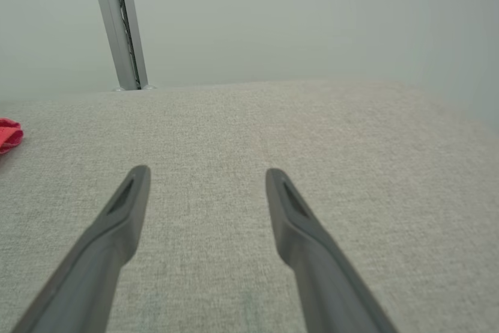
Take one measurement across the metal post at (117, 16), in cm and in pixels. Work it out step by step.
Physical span ≈ 6.5 cm
Edge pixels: (103, 19), (136, 14)
Apparent span = √((136 − 103)² + (19 − 14)²) = 33 px
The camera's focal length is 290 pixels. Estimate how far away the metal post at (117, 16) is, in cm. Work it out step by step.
Depth = focal length × physical span / apparent span = 290 × 6.5 / 33 = 57.1 cm
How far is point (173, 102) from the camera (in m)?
0.325
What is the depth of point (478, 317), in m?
0.133
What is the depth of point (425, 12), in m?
0.550
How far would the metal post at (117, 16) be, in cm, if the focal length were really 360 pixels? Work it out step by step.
Depth = focal length × physical span / apparent span = 360 × 6.5 / 33 = 70.9 cm
